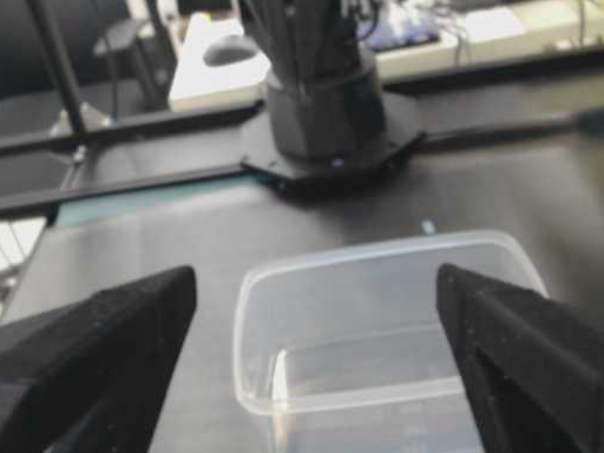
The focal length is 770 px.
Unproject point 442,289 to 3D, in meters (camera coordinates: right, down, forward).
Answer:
(0.028, 0.012, 0.151)

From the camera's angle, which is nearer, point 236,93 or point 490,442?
point 490,442

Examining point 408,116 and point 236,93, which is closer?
point 408,116

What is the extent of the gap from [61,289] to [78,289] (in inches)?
0.64

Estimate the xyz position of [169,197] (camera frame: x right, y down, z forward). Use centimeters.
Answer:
(-13.1, -2.9, 75.9)

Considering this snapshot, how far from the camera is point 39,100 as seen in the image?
1.726 meters

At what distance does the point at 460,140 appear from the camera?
29.69 inches

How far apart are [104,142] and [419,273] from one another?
1.625 feet

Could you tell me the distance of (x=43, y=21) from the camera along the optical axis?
860 mm

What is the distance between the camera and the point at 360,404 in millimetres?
414

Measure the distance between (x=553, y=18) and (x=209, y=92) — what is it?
49.9 centimetres

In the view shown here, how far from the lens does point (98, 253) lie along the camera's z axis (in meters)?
0.701

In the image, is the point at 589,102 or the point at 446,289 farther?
the point at 589,102

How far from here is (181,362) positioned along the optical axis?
56.7 cm

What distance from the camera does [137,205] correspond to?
0.758m

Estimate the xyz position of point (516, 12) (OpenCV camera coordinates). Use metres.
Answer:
(0.315, -0.315, 1.140)

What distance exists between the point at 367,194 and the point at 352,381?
233mm

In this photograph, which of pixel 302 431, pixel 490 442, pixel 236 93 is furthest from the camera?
pixel 236 93

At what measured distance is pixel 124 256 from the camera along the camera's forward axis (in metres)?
0.689

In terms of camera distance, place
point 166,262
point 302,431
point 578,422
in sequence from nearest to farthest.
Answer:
1. point 578,422
2. point 302,431
3. point 166,262

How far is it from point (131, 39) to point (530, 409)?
138.5 cm

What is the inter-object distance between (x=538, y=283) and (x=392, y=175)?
0.254 m

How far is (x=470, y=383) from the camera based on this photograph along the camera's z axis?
13.4 cm
